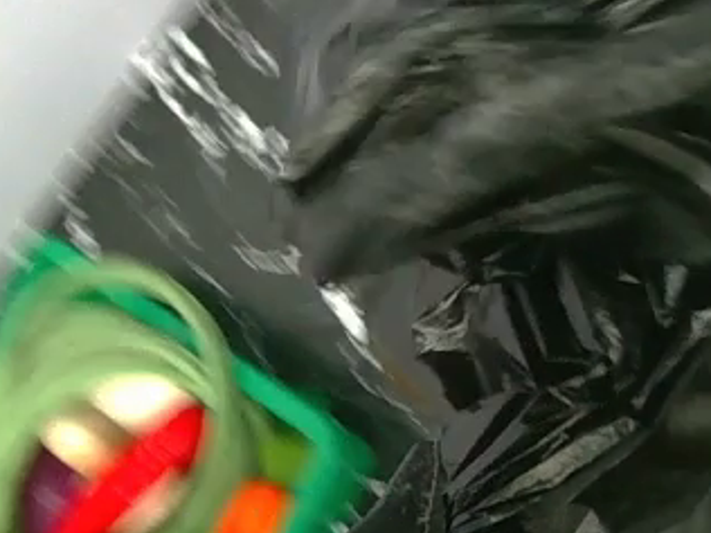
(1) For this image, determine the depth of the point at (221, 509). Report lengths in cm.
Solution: I'd estimate 44.1 centimeters.
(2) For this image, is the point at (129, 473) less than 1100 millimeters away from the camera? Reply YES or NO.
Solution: YES
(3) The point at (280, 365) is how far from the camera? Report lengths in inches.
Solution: Depth: 19.7 inches.
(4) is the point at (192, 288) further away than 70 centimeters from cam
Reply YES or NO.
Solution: NO
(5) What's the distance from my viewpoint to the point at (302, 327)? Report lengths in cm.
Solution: Looks like 49.7 centimeters.
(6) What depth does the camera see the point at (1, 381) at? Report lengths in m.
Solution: 0.486 meters from the camera.
